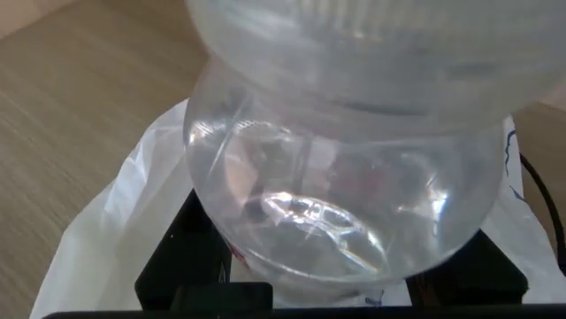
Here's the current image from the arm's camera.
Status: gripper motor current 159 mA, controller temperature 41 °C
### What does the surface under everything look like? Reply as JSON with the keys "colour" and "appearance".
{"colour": "brown", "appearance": "wood-like"}

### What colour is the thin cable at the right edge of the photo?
The thin cable is black.

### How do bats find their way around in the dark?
Many bats use echolocation, making high-pitched calls and listening for the echoes.

### At what distance from the camera does the spot at pixel <120, 99> appear?
14.0 inches

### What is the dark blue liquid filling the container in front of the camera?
There's no dark blue liquid in it; the container is clear and looks empty.

### Is it the case that the spot at pixel <33, 226> lies farther from the camera than the spot at pixel <162, 46>? (yes/no)
No

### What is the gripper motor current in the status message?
159 mA

### What's the distance from my viewpoint to the bag seen at <107, 248>?
7.8 inches

### is the camera less than 5 inches away from the spot at pixel <76, 273>
(yes/no)
No

